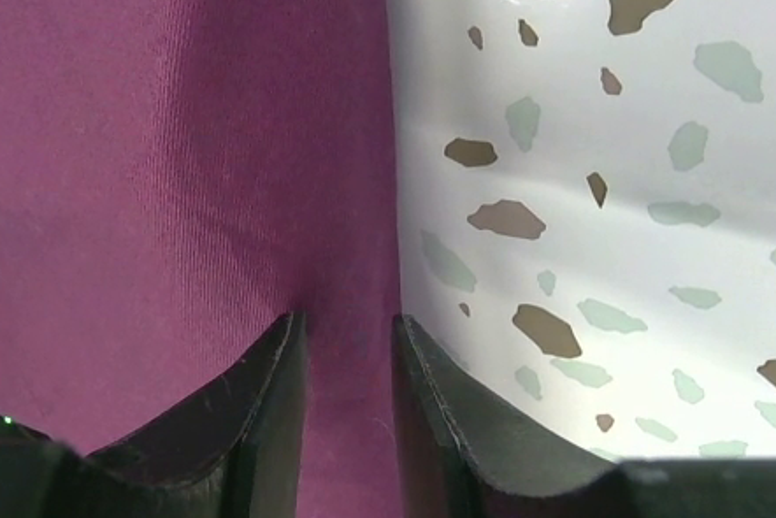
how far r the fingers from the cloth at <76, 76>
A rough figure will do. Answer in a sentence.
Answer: The cloth at <76, 76> lies roughly 77mm from the fingertips.
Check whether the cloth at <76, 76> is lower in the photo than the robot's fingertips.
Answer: No.
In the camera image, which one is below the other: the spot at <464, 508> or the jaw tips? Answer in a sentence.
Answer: The spot at <464, 508> appears below the jaw tips in the camera image.
